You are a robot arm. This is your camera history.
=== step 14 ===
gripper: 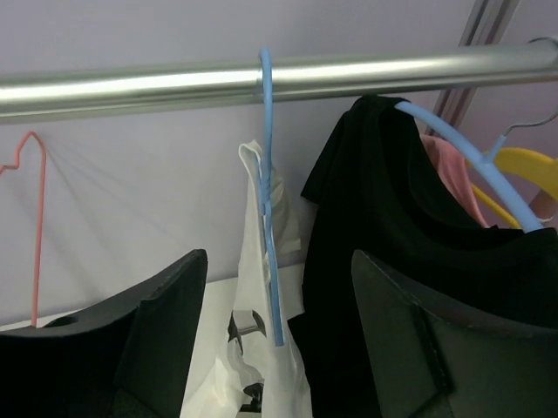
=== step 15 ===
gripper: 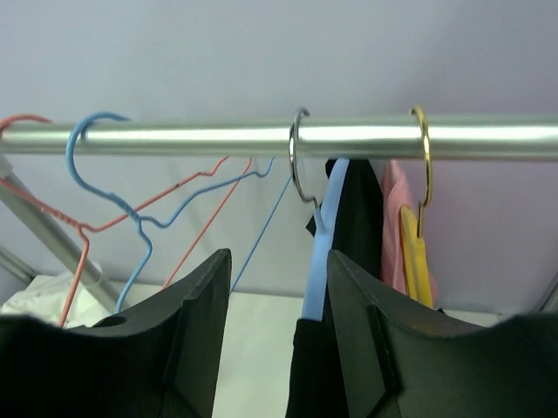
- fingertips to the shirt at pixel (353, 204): 173 mm
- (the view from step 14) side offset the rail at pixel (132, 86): 60 mm left
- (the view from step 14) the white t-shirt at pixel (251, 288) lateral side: left
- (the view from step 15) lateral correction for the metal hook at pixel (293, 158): 7 mm right
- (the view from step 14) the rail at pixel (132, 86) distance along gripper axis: 49 mm
